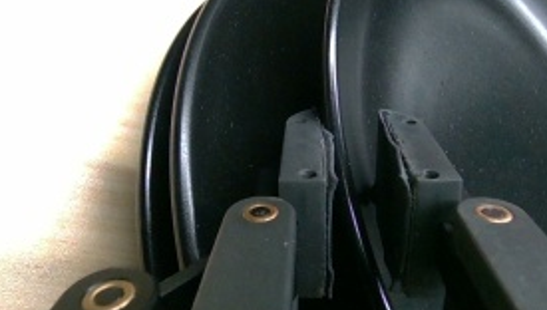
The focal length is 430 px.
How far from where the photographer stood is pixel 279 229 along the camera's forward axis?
67 mm

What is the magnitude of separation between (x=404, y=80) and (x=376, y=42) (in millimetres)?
20

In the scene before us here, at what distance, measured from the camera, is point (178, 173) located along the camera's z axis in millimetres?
83

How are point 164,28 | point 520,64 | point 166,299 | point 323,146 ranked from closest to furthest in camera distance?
point 166,299
point 323,146
point 164,28
point 520,64

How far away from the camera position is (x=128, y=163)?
117 millimetres

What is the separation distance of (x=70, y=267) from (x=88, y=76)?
0.165ft

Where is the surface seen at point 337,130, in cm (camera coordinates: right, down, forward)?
(1.4, -0.6, 9.6)

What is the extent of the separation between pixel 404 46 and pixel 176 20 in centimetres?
8.8

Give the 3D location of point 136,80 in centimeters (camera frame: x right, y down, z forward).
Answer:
(-4.0, -2.2, 12.9)

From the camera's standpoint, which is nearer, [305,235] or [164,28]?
[305,235]

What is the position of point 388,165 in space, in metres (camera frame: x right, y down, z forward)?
(0.023, 0.002, 0.086)

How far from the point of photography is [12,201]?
9.8cm

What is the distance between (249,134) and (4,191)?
53 mm

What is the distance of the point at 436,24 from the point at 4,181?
168 mm

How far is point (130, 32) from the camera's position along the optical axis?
134 mm

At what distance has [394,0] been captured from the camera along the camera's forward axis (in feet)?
0.548

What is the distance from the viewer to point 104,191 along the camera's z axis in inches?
4.34

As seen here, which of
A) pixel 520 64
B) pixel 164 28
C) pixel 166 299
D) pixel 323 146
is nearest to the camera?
pixel 166 299

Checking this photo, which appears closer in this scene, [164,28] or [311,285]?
[311,285]

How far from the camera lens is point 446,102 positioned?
6.95 inches

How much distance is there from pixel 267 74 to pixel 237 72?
0.034ft

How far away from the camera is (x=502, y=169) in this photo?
0.182 m
